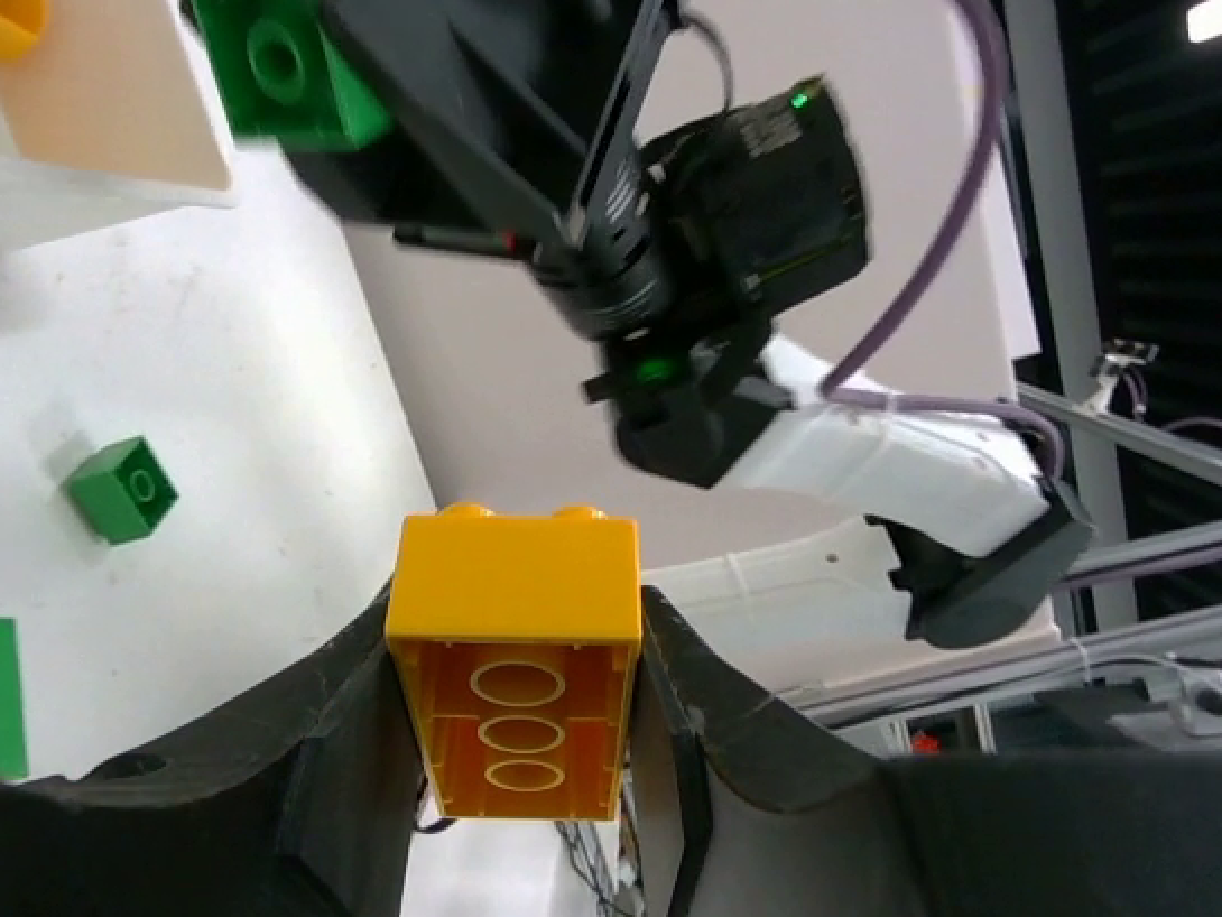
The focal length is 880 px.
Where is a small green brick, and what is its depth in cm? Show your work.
Position in the image: (124, 494)
Edges: (98, 454), (149, 533)
Apparent size = sqrt((149 - 98)^2 + (533 - 454)^2) = 94 px
Actual size ≈ 3.7 cm
Depth = focal length * actual size / apparent size = 880 * 3.7 / 94 = 34.6 cm
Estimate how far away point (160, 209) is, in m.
0.312
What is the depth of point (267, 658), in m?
0.457
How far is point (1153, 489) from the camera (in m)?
3.647
